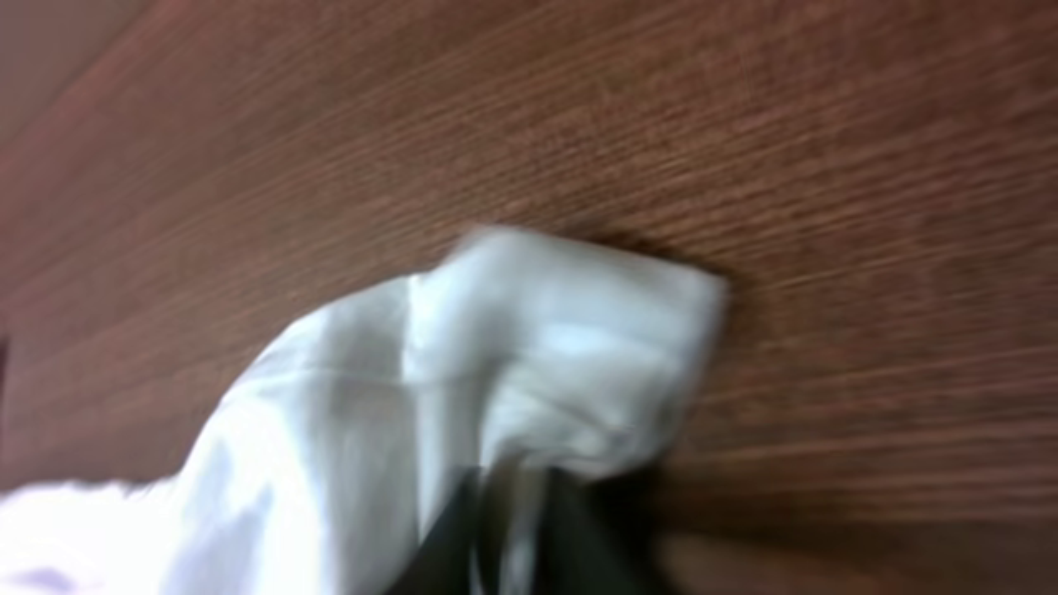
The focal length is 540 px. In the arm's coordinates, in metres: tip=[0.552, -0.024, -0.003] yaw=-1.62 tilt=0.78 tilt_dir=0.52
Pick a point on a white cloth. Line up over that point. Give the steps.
White cloth: at (498, 364)
Where the gripper would land: (543, 486)
Error right in the image ≈ -0.006 m
Error up in the image ≈ 0.023 m
Image right, in the arm's axes = (cos(yaw), sin(yaw)) = (cos(-1.62), sin(-1.62)) = (-0.049, -0.999)
Image up, in the arm's axes = (-sin(yaw), cos(yaw)) = (0.999, -0.049)
Move = error right × image right + error up × image up = -0.006 × (-0.049, -0.999) + 0.023 × (0.999, -0.049) = (0.023, 0.005) m
Target = tip + move = (0.552, -0.024) + (0.023, 0.005) = (0.575, -0.019) m
Distance to move = √(0.023² + 0.005²) = 0.024 m
Lined up before the move (within 0.02 m)? 0.024 ≥ 0.02, so no
